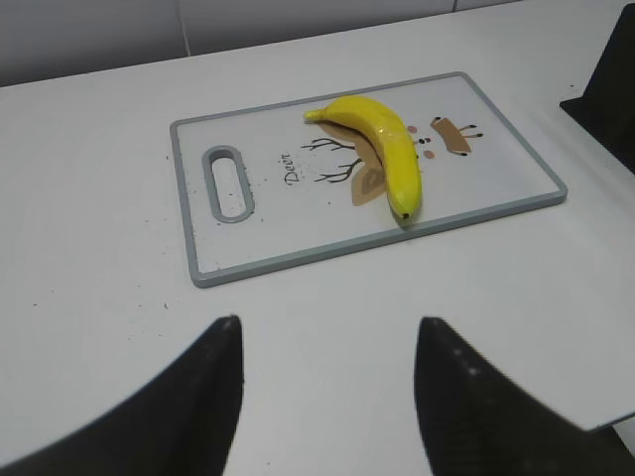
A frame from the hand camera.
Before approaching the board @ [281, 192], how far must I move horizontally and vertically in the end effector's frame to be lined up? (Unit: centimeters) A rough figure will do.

The in-plane displacement from the gripper axis to the board @ [281, 192] amounts to 4 cm to the left and 7 cm down.

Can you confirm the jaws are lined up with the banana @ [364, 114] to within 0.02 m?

no

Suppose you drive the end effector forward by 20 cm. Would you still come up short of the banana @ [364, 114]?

yes

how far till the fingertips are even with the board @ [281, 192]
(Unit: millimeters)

About 355 mm, forward only.

